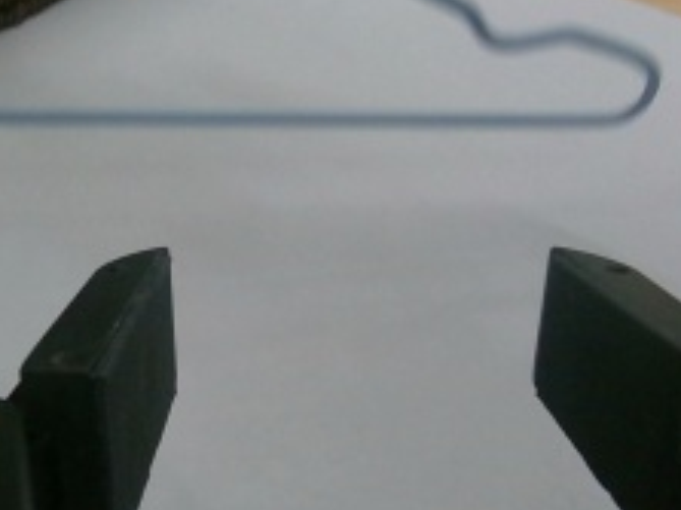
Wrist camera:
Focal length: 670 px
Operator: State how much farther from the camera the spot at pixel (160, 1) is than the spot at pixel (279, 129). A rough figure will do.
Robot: about 7 centimetres
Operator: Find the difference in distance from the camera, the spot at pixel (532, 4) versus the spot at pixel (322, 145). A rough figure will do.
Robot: about 8 centimetres
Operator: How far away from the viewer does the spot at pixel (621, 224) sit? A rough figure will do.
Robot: about 28 centimetres
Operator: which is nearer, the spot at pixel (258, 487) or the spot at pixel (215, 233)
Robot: the spot at pixel (258, 487)
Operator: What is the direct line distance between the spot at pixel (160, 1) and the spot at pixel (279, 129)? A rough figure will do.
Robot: about 14 centimetres
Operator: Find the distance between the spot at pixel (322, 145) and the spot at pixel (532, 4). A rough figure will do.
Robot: about 17 centimetres
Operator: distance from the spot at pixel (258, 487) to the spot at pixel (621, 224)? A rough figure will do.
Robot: about 18 centimetres
